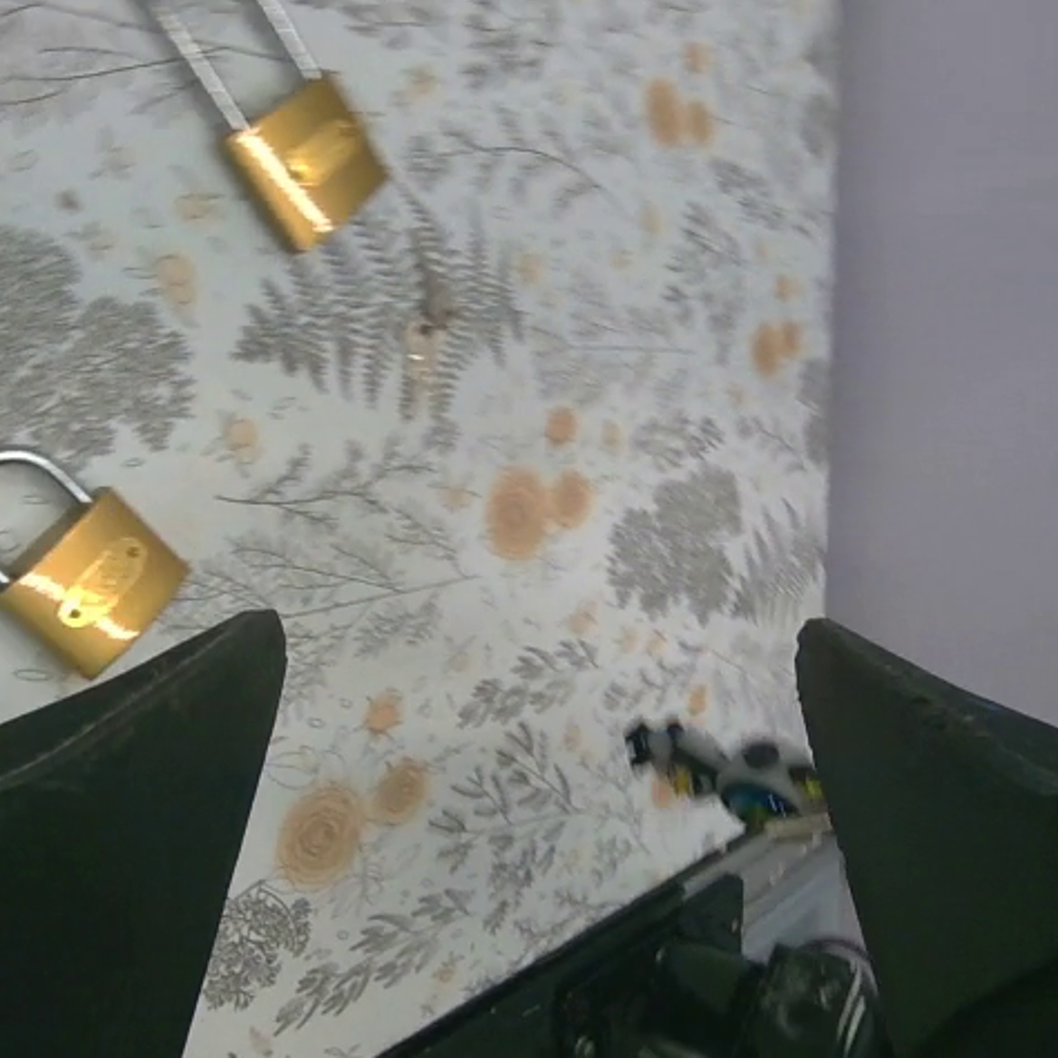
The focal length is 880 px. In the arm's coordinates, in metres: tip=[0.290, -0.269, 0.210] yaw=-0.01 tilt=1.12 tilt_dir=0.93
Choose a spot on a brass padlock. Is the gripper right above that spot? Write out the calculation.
Brass padlock: at (99, 576)
Where the gripper would land: (79, 564)
Gap right in the picture ≈ 0.006 m
Gap up in the picture ≈ -0.004 m
Picture right, in the arm's axes = (cos(yaw), sin(yaw)) = (cos(-0.01), sin(-0.01)) = (1.000, -0.010)
Picture up, in the arm's axes = (-sin(yaw), cos(yaw)) = (0.010, 1.000)
Move = gap right × picture right + gap up × picture up = 0.006 × (1.000, -0.010) + (-0.004) × (0.010, 1.000) = (0.006, -0.004) m
New position = tip + move = (0.290, -0.269) + (0.006, -0.004) = (0.296, -0.273) m
Distance to move = √(0.006² + (-0.004)²) = 0.007 m
Lined up (within 0.02 m)? 0.007 < 0.02, so yes
